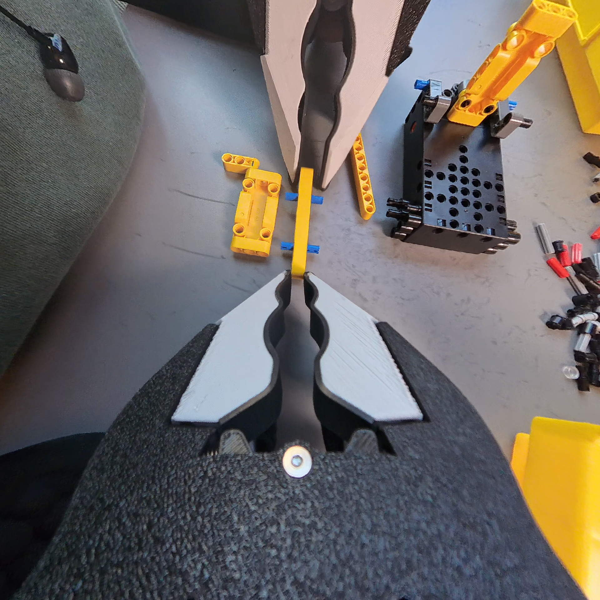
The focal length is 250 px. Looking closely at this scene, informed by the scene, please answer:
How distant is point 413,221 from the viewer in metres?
0.150

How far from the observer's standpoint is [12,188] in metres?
0.099

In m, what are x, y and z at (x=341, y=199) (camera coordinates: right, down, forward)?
(0.029, -0.069, 0.174)

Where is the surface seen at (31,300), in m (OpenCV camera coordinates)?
(-0.121, 0.000, 0.113)

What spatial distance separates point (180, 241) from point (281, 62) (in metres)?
0.111

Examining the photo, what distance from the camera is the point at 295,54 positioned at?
12.9cm

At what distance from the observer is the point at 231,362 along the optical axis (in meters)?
0.079

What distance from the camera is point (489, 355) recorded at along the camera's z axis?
6.33 inches

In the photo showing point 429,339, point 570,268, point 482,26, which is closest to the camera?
point 429,339

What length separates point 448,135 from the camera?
167 millimetres

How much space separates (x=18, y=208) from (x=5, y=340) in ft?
0.186

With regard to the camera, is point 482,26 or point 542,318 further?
point 482,26

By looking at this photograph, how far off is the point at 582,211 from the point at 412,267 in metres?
0.156

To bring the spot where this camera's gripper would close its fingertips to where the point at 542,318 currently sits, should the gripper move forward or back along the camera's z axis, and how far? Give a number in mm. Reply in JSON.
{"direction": "forward", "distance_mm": 18}

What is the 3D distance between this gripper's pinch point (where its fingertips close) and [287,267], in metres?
0.011

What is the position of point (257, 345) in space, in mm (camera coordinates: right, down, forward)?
(-14, 16, 86)

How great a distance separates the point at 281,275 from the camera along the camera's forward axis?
12.7 cm

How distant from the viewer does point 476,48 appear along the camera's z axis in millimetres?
226

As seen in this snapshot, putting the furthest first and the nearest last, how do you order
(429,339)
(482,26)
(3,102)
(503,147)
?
(482,26)
(503,147)
(429,339)
(3,102)

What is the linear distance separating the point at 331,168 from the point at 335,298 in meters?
0.098

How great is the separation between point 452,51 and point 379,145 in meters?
0.132

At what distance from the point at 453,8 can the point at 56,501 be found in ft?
1.473

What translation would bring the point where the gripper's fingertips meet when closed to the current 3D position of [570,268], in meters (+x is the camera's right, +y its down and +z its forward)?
(0.192, -0.008, 0.026)

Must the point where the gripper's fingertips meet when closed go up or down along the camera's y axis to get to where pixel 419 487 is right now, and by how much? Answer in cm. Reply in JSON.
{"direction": "down", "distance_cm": 5.0}

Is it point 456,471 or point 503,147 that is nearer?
point 456,471

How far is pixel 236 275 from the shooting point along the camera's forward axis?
0.153 metres

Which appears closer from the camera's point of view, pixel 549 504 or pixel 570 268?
pixel 549 504
